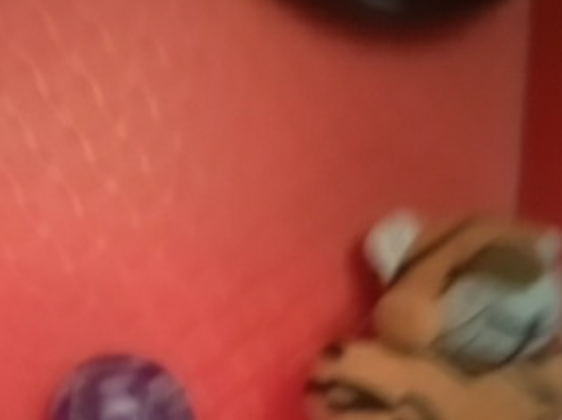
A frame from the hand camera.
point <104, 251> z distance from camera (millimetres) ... 136
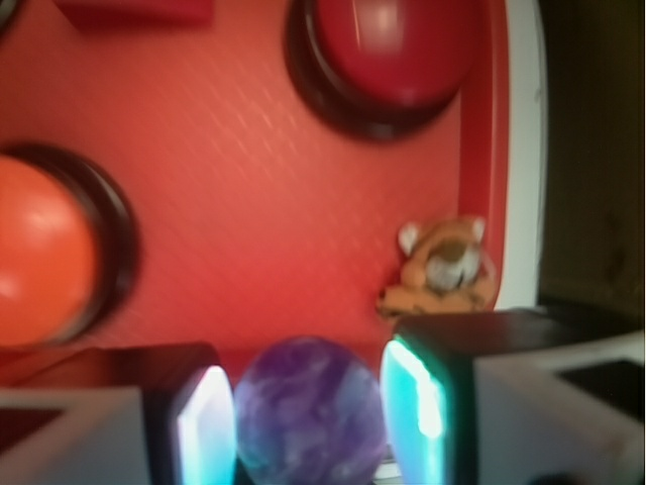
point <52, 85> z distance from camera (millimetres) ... 135
